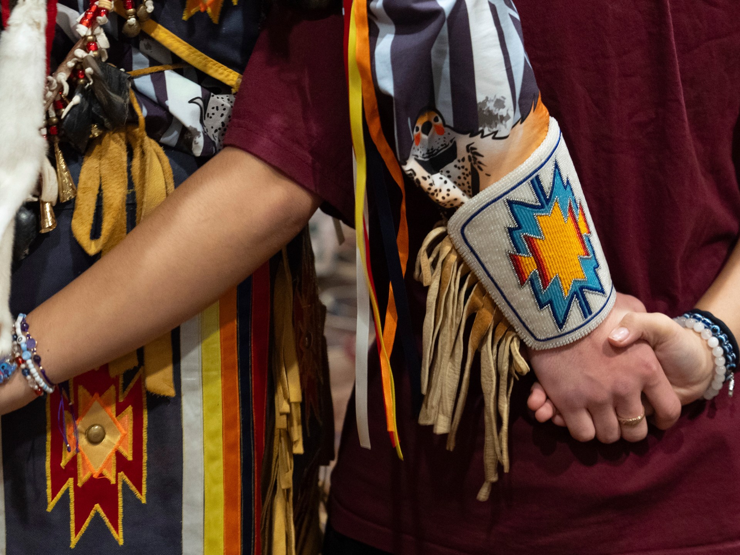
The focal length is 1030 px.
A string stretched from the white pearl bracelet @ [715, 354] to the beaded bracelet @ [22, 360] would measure 532 millimetres.
